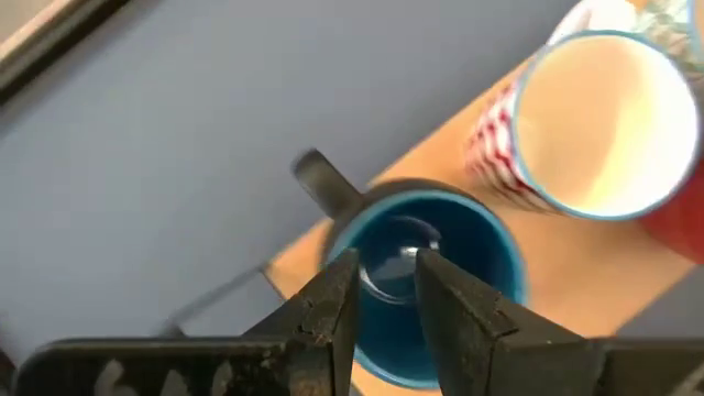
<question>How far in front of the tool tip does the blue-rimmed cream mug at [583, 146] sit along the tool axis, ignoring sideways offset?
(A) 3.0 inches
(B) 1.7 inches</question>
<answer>(A) 3.0 inches</answer>
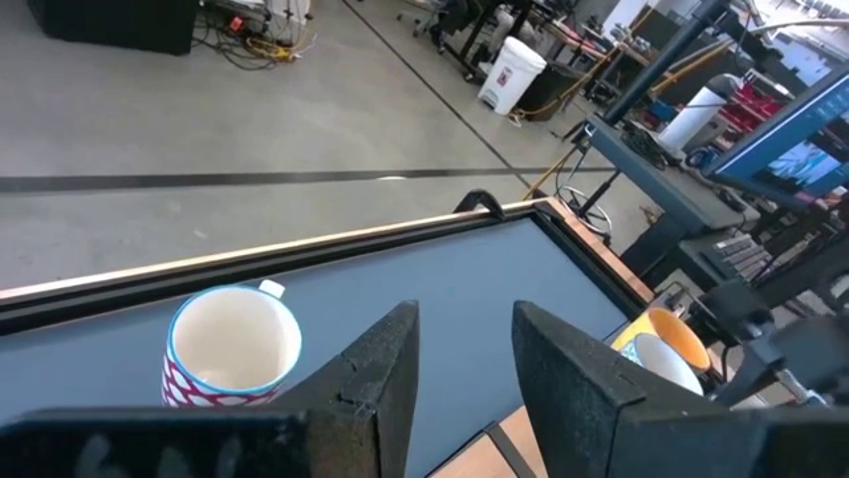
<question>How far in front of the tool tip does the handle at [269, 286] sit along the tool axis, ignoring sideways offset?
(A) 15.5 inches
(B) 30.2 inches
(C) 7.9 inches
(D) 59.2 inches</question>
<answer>(C) 7.9 inches</answer>
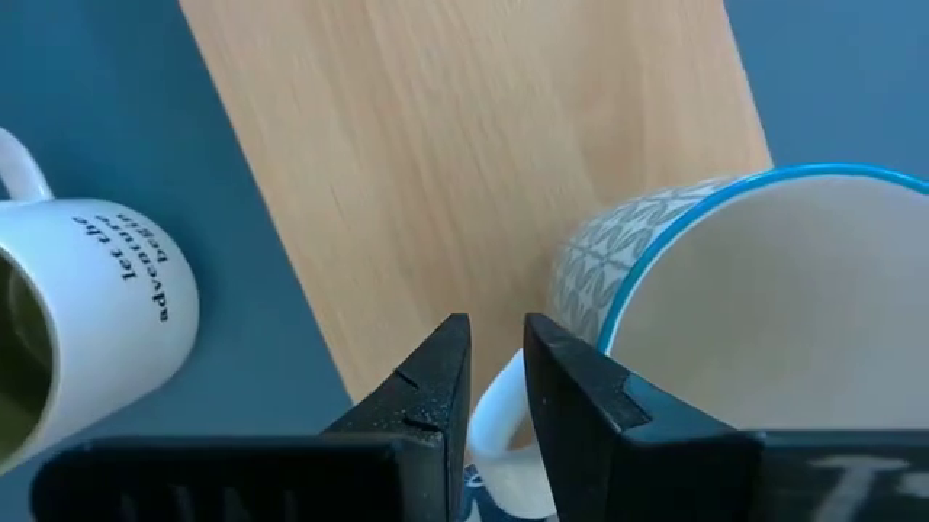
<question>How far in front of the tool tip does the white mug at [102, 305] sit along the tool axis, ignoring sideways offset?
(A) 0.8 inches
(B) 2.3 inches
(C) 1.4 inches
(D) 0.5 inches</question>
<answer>(B) 2.3 inches</answer>
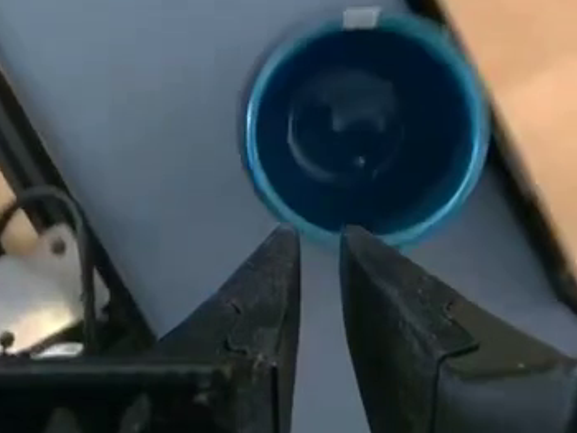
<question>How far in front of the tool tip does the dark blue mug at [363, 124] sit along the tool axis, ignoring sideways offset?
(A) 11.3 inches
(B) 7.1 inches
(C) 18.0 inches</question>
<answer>(B) 7.1 inches</answer>
